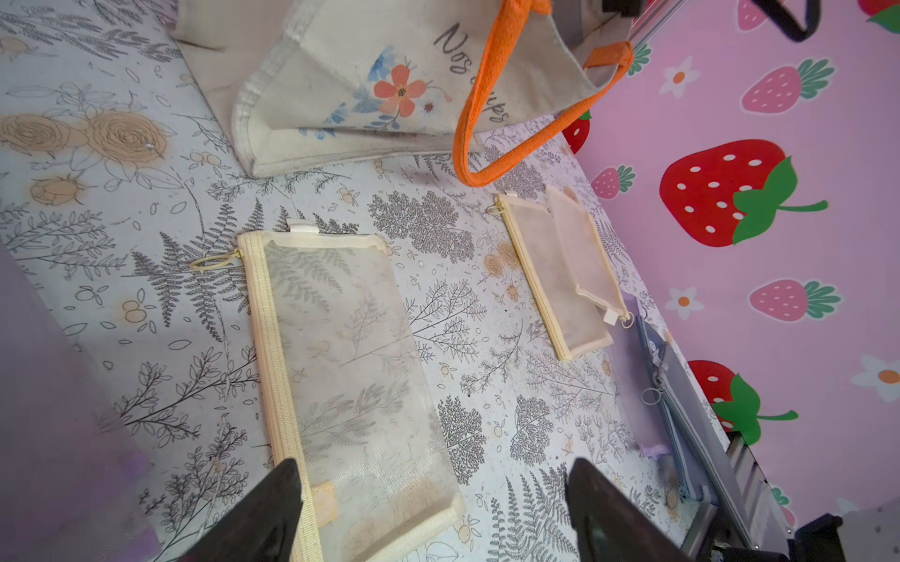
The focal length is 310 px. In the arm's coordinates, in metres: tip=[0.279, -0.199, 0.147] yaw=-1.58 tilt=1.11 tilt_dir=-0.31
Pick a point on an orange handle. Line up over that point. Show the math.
Orange handle: at (617, 53)
Where the gripper would land: (323, 487)
Error right in the image ≈ 0.136 m
Error up in the image ≈ 0.288 m
Image right, in the arm's axes = (cos(yaw), sin(yaw)) = (cos(-1.58), sin(-1.58)) = (-0.009, -1.000)
Image up, in the arm's axes = (-sin(yaw), cos(yaw)) = (1.000, -0.009)
Move = error right * image right + error up * image up = 0.136 * (-0.009, -1.000) + 0.288 * (1.000, -0.009) = (0.287, -0.139) m
Target = tip + move = (0.279, -0.199) + (0.287, -0.139) = (0.566, -0.338) m
Distance to move = sqrt(0.287^2 + (-0.139)^2) = 0.319 m
Already lined up (within 0.02 m)? 0.319 >= 0.02, so no
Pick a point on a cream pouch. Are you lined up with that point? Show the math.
Cream pouch: at (351, 416)
Where the gripper would land: (323, 487)
Error right in the image ≈ 0.012 m
Error up in the image ≈ 0.041 m
Image right, in the arm's axes = (cos(yaw), sin(yaw)) = (cos(-1.58), sin(-1.58)) = (-0.009, -1.000)
Image up, in the arm's axes = (-sin(yaw), cos(yaw)) = (1.000, -0.009)
Move = error right * image right + error up * image up = 0.012 * (-0.009, -1.000) + 0.041 * (1.000, -0.009) = (0.041, -0.012) m
Target = tip + move = (0.279, -0.199) + (0.041, -0.012) = (0.320, -0.211) m
Distance to move = sqrt(0.041^2 + (-0.012)^2) = 0.043 m
Lined up (within 0.02 m)? 0.043 >= 0.02, so no
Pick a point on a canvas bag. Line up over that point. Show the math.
Canvas bag: at (329, 80)
Where the gripper would land: (323, 487)
Error right in the image ≈ -0.062 m
Error up in the image ≈ 0.231 m
Image right, in the arm's axes = (cos(yaw), sin(yaw)) = (cos(-1.58), sin(-1.58)) = (-0.009, -1.000)
Image up, in the arm's axes = (-sin(yaw), cos(yaw)) = (1.000, -0.009)
Move = error right * image right + error up * image up = -0.062 * (-0.009, -1.000) + 0.231 * (1.000, -0.009) = (0.232, 0.060) m
Target = tip + move = (0.279, -0.199) + (0.232, 0.060) = (0.511, -0.139) m
Distance to move = sqrt(0.232^2 + 0.060^2) = 0.240 m
Already lined up (within 0.02 m)? 0.240 >= 0.02, so no
